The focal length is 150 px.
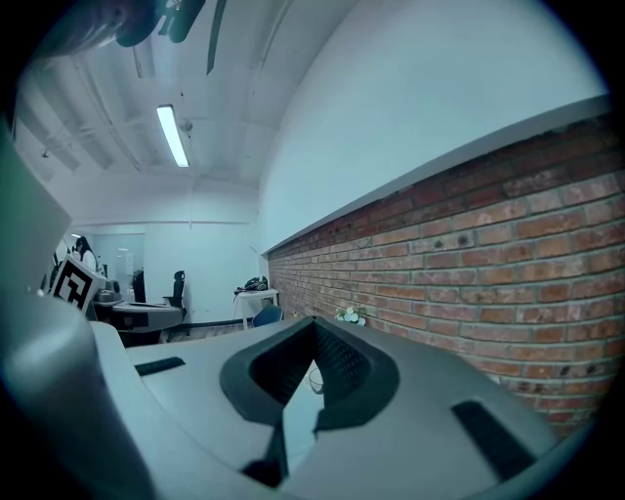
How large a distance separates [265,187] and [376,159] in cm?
235.1

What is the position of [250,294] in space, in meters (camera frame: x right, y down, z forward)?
(-0.965, 0.735, 2.106)

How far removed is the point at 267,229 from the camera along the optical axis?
218.6cm

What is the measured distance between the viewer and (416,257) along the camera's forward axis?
484 mm

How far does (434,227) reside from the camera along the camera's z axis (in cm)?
42.3

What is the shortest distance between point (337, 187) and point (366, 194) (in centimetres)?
19.1

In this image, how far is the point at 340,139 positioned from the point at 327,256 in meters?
0.717

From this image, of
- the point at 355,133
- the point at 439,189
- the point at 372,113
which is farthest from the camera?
the point at 355,133

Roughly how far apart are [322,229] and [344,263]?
31.9cm

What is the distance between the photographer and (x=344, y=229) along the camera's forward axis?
85.8 centimetres

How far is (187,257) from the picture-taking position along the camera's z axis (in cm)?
235.6

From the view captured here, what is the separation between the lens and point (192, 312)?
2.253 m

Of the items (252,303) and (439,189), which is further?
(252,303)

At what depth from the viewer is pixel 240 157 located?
2.276 m

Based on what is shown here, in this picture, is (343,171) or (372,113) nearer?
(372,113)

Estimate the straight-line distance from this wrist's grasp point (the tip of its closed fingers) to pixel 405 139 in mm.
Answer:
548

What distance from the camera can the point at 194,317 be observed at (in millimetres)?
2250

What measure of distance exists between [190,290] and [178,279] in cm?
49.7

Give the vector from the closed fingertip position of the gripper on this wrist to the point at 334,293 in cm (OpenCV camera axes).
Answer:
(14.7, 25.9, 84.2)

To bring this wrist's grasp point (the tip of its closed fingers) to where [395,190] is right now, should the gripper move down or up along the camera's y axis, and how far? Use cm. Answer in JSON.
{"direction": "up", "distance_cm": 26.6}

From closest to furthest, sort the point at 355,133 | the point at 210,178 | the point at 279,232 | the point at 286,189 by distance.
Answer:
the point at 355,133, the point at 286,189, the point at 279,232, the point at 210,178

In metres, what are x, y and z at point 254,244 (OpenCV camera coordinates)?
(-1.243, -0.042, 2.983)

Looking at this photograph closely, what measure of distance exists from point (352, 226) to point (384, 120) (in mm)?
520

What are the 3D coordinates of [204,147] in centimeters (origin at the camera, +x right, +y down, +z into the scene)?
(-183.1, -166.3, 187.1)

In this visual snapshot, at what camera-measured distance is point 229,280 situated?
2.670 meters

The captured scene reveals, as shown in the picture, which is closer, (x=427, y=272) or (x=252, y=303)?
(x=427, y=272)

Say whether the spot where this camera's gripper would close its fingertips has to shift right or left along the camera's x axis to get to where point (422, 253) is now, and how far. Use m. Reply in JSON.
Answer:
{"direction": "right", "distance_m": 0.402}
